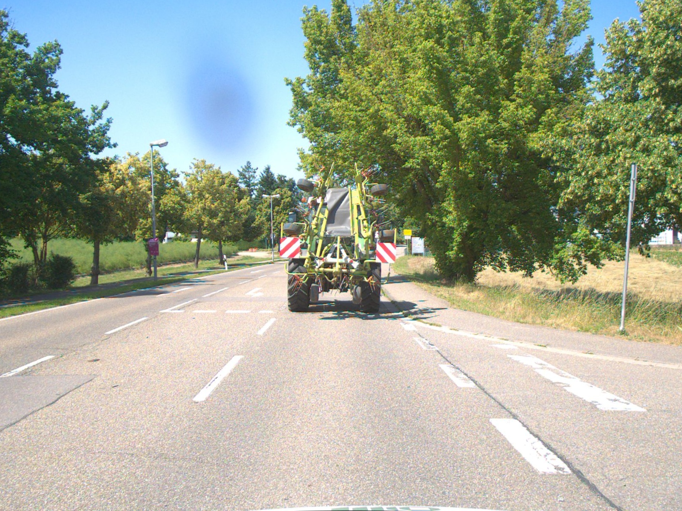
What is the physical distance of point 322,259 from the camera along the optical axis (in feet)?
49.2

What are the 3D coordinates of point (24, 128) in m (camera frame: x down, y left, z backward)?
(-4.21, 11.00, -24.03)

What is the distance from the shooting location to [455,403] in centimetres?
675

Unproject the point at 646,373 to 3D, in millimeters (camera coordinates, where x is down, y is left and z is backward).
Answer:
(1507, -4080, -9150)

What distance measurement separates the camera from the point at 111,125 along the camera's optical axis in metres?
29.2

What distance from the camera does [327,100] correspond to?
29.2 metres

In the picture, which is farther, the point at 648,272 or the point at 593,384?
the point at 648,272

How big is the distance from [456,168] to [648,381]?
56.9 ft

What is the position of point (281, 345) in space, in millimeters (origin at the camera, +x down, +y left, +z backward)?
(1346, 930, -10810)

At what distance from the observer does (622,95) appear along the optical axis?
19835 millimetres

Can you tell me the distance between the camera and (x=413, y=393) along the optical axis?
7.19 meters

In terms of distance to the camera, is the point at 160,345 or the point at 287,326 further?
the point at 287,326

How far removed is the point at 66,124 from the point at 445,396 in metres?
23.4

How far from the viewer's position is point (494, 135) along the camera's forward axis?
2461cm

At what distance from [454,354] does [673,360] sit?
11.6 feet

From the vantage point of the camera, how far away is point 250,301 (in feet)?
64.6

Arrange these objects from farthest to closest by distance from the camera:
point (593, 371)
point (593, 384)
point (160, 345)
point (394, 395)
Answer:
point (160, 345) > point (593, 371) > point (593, 384) > point (394, 395)

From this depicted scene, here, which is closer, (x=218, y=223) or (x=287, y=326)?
(x=287, y=326)

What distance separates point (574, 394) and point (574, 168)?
1339 centimetres

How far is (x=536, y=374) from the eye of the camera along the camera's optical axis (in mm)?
8539

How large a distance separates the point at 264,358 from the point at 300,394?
102 inches

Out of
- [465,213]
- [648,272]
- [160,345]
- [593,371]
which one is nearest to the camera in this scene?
[593,371]

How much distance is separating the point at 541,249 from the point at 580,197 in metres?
7.38
